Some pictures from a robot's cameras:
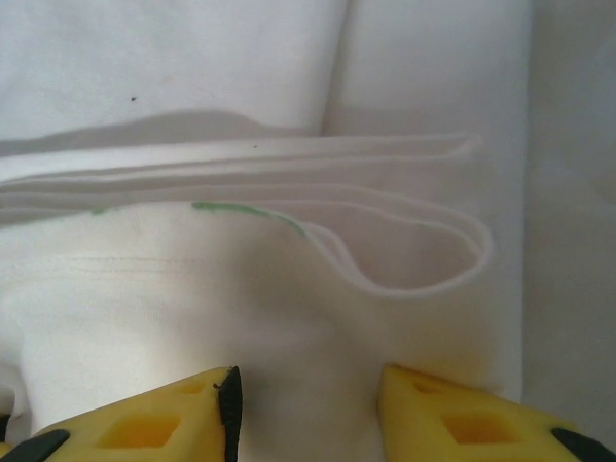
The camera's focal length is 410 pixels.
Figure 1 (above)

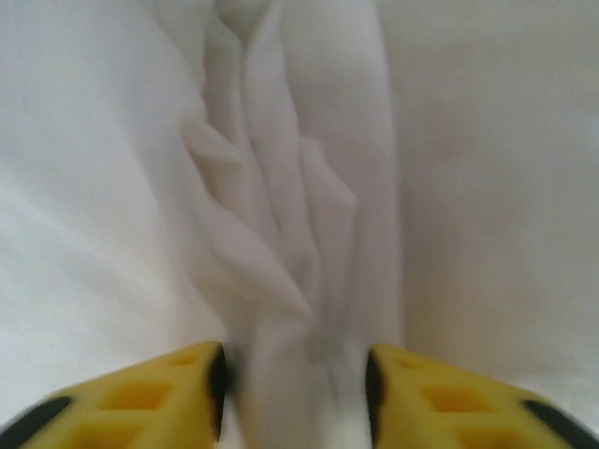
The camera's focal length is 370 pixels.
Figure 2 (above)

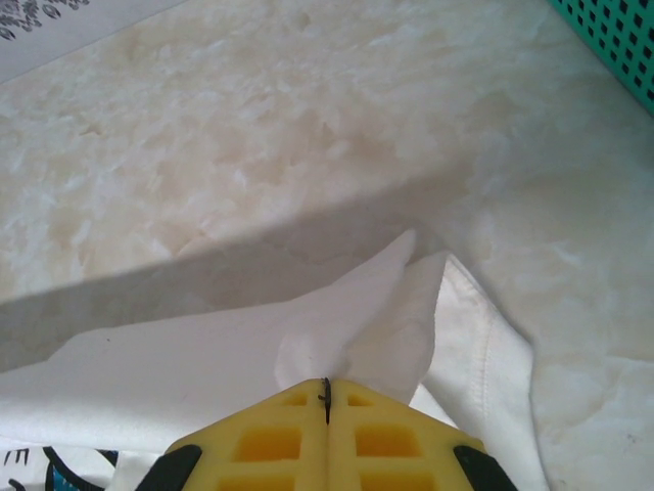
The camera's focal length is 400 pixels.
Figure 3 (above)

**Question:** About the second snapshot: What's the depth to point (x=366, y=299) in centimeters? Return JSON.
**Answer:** {"value_cm": 9.9}

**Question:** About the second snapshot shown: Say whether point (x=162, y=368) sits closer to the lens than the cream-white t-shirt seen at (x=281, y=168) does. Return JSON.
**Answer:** {"value": true}

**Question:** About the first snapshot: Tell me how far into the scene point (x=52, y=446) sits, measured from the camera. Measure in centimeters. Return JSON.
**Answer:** {"value_cm": 6.0}

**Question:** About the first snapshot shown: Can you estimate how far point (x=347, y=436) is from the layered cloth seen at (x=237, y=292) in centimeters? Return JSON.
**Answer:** {"value_cm": 4.5}

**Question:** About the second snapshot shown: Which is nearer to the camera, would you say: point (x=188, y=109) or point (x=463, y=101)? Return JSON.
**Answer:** {"value": "point (x=463, y=101)"}

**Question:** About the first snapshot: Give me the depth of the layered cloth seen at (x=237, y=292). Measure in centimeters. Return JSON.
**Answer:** {"value_cm": 10.4}

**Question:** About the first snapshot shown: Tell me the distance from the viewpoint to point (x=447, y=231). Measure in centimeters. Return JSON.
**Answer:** {"value_cm": 9.2}

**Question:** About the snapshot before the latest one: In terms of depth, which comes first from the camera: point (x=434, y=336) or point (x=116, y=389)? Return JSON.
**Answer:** {"value": "point (x=116, y=389)"}

